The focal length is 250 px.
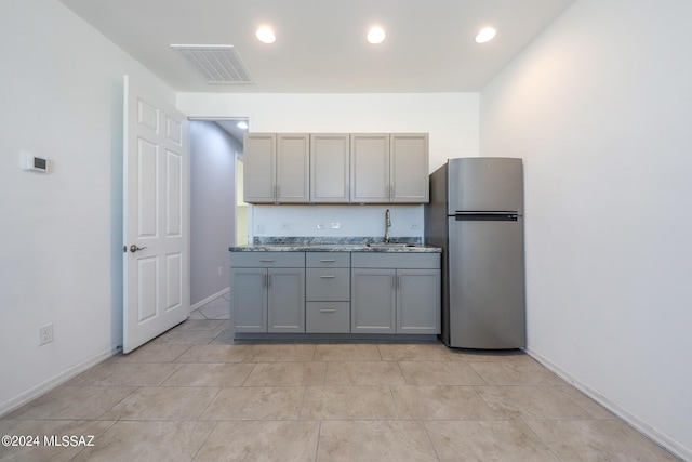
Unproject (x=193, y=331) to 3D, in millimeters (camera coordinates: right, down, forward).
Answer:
(-1642, 1079, 2721)

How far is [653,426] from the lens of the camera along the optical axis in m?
1.35

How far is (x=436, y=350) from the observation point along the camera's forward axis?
92.3 inches

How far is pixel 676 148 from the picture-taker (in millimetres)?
1279

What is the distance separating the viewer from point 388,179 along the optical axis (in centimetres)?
272

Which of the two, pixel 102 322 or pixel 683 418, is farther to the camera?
pixel 102 322

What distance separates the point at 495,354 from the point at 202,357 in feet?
8.49

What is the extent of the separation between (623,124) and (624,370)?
1451 millimetres

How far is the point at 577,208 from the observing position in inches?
70.7

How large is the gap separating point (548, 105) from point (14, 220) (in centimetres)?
382

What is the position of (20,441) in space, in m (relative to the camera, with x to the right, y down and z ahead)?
(-1.70, 1.10, 1.32)

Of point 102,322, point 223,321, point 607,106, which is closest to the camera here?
point 607,106

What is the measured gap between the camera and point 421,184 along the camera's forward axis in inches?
107

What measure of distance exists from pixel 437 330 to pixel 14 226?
3.21 metres

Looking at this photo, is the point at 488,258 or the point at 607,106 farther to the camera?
the point at 488,258

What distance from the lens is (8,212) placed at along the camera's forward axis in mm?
1532

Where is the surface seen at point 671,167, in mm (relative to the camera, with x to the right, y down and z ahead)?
(1664, -326, 1294)

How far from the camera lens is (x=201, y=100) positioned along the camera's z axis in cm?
304

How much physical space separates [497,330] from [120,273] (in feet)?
11.2

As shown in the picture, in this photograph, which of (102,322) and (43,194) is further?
(102,322)

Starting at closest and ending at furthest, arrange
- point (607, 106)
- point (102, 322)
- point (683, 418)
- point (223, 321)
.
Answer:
point (683, 418)
point (607, 106)
point (102, 322)
point (223, 321)

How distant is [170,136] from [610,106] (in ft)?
12.1

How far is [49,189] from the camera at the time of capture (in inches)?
68.9
